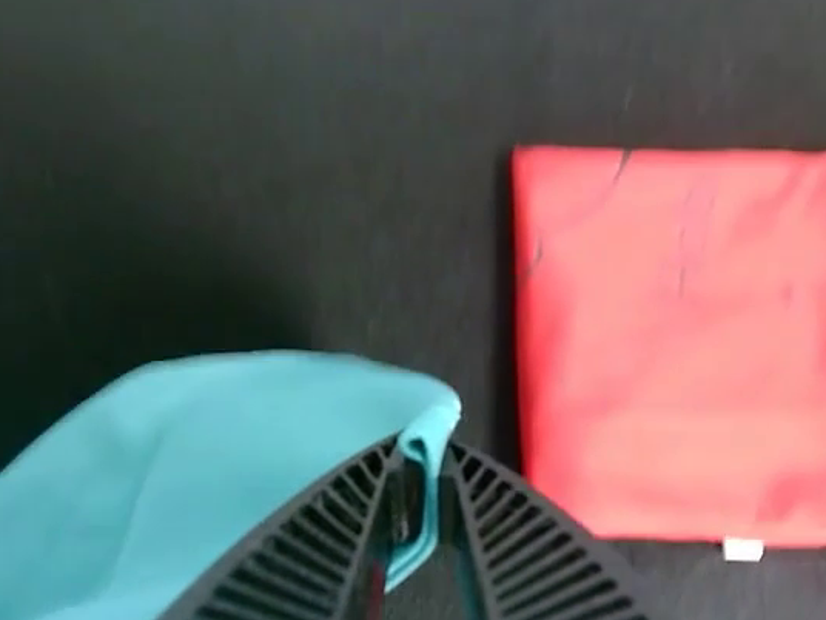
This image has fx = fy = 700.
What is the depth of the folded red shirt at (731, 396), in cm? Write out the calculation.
True span ≈ 15.4 cm
Opposite edges: (731, 151), (731, 537)
Span in the image = 537 − 151 = 386 px
Distance from the camera = focal length × true span ÷ span in the image = 700 × 15.4 ÷ 386 = 27.9 cm
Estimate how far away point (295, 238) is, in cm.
28.4
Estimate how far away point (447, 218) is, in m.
0.288
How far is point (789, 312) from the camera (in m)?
0.277
